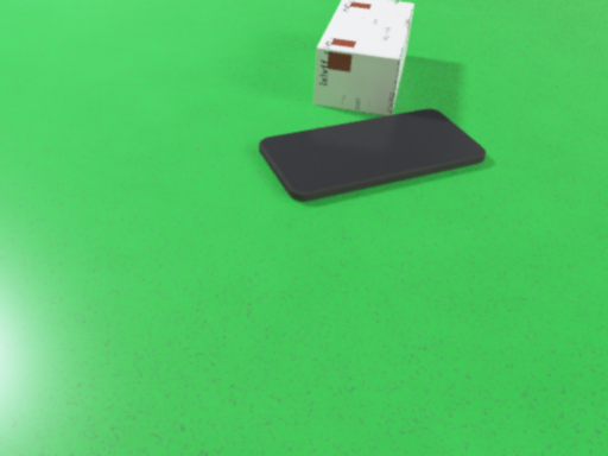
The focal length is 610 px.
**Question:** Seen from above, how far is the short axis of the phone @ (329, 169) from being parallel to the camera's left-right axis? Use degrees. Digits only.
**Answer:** 64

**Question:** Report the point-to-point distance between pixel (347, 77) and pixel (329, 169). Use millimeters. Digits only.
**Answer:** 103

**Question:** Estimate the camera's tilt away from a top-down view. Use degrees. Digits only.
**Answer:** 51

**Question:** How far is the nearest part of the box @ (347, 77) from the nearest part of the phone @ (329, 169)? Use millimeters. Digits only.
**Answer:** 8

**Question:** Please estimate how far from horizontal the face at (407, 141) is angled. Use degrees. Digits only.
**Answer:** 0

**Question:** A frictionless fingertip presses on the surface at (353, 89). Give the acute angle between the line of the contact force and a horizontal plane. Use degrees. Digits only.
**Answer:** 0

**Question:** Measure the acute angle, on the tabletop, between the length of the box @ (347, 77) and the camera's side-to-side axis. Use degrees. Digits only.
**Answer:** 77

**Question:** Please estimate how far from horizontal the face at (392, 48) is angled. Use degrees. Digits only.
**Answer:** 0

